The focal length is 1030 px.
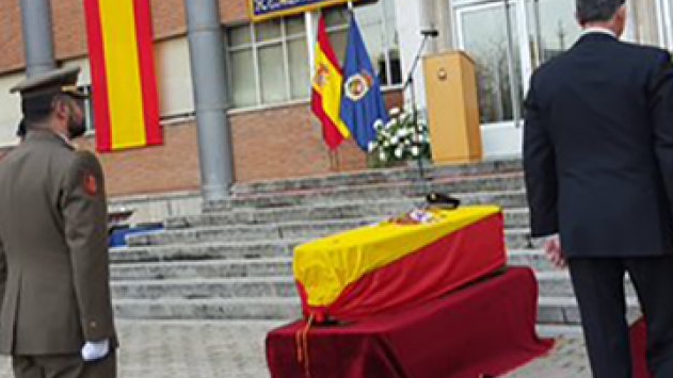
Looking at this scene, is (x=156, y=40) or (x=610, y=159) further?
(x=156, y=40)

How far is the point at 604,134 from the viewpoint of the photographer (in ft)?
13.6

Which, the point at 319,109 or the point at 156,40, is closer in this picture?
the point at 319,109

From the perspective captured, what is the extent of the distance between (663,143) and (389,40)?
12683 millimetres

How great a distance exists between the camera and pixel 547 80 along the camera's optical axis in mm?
4315

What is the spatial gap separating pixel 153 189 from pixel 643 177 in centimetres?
1605

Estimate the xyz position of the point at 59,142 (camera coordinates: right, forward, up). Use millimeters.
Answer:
(-1133, 4207, 192)

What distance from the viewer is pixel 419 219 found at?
22.8ft

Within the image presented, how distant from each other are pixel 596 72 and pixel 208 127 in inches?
568

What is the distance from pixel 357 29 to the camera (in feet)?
51.5

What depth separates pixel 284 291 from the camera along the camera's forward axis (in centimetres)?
1075

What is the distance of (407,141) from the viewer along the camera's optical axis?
14.7m

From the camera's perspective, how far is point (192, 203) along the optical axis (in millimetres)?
18849

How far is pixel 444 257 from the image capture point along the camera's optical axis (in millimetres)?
6894

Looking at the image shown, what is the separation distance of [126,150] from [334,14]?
5.22 meters

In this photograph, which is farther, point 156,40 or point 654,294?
point 156,40

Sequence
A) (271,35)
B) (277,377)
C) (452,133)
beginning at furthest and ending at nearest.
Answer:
(271,35)
(452,133)
(277,377)

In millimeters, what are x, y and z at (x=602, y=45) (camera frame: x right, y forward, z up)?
(1085, 4207, 589)

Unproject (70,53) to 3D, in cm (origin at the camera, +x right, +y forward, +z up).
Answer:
(-533, 2057, 272)

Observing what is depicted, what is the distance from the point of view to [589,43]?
14.0 feet

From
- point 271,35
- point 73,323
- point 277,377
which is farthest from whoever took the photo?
point 271,35

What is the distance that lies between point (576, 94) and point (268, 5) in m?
13.8

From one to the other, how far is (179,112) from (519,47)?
6824 mm
